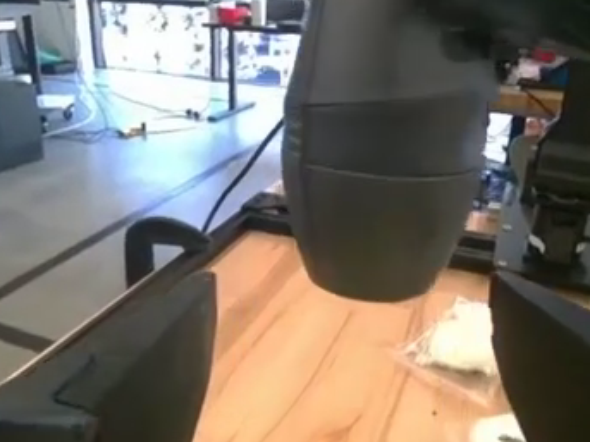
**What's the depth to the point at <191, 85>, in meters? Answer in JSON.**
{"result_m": 4.958}

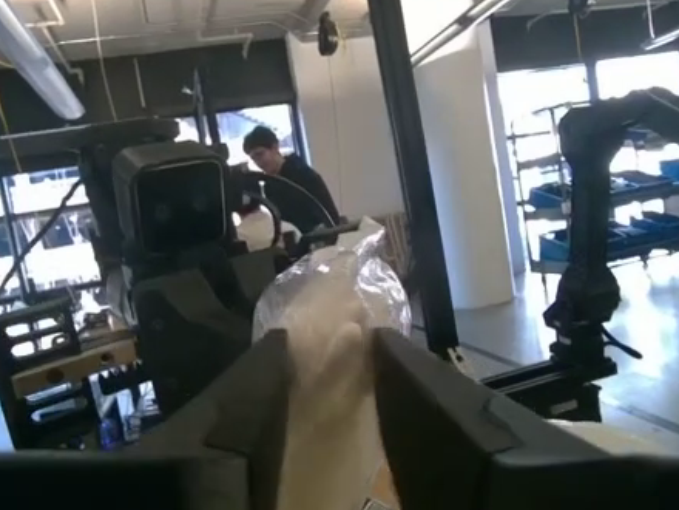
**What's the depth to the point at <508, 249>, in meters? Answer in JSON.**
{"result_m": 4.444}

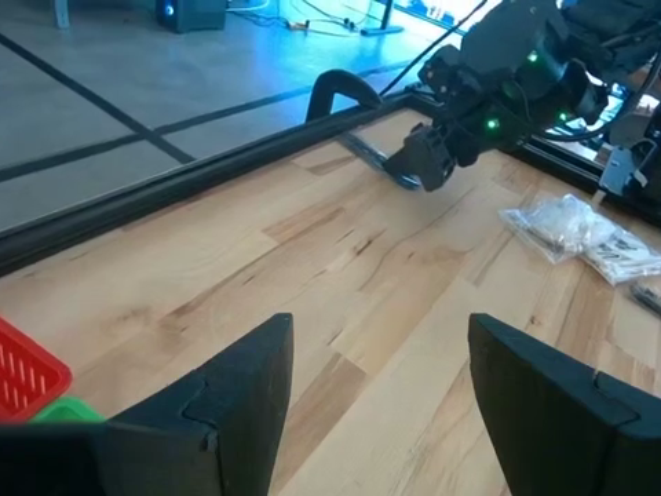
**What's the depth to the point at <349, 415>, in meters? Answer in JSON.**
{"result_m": 0.271}

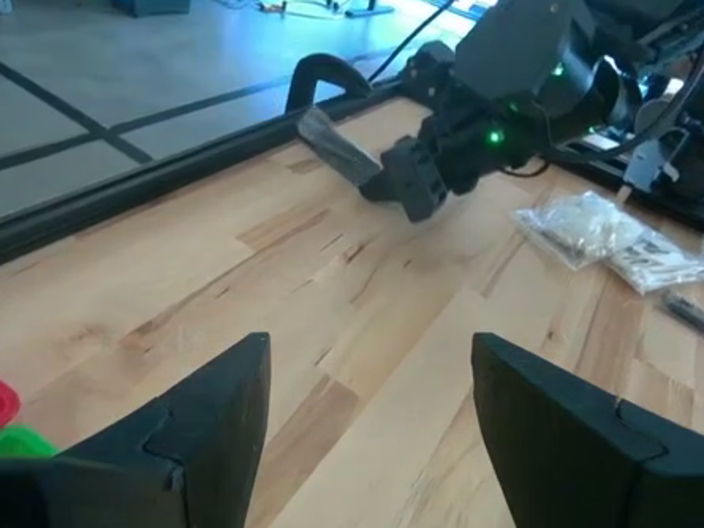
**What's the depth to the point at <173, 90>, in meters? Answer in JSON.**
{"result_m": 2.531}

